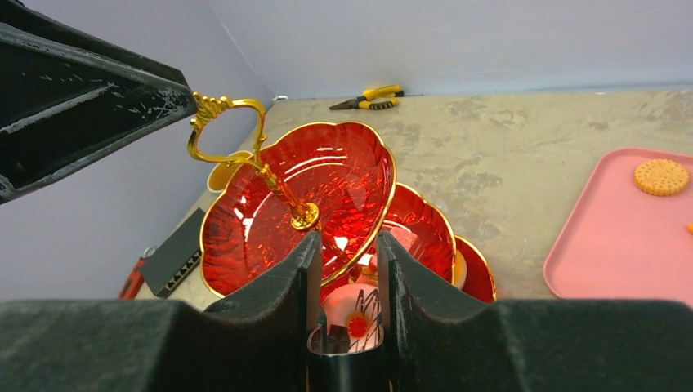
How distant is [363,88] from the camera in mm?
776

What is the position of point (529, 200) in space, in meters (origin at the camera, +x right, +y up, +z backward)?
(0.225, 0.002, -0.453)

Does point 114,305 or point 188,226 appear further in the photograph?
point 188,226

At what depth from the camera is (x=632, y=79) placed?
51.0cm

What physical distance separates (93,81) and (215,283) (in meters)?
0.14

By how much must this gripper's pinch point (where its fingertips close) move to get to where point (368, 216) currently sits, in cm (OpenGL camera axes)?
(1.1, 0.5, -8.5)

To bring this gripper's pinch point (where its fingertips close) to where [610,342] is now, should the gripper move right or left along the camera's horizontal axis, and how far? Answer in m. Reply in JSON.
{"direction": "right", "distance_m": 0.025}

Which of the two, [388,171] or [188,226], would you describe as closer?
[388,171]

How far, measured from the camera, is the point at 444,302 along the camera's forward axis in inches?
2.97

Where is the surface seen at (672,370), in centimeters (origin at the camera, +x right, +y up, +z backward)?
(2.8, -1.5, -3.1)

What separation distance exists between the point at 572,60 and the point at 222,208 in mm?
550

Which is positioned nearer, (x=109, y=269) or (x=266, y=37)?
(x=109, y=269)

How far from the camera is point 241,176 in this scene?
0.30 meters

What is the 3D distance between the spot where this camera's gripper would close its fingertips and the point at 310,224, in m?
0.11

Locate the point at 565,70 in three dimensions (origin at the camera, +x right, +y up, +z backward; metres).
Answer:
(0.331, 0.205, -0.547)

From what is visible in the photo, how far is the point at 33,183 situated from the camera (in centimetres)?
14.3

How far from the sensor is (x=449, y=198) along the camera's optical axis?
50.6cm

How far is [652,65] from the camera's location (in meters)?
0.49

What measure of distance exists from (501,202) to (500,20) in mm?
290

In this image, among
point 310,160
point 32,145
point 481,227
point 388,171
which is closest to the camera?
point 32,145

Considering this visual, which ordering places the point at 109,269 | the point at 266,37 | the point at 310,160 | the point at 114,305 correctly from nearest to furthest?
the point at 114,305 < the point at 310,160 < the point at 109,269 < the point at 266,37

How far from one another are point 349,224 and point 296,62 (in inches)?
26.36

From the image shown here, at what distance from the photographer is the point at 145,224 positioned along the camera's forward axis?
0.73 meters

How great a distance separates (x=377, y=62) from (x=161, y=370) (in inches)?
29.02

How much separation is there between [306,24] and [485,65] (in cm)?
36.0

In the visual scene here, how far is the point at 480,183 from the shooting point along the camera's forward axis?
0.50 m

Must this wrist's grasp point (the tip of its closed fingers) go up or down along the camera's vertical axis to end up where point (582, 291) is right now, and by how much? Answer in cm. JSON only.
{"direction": "down", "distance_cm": 7.8}
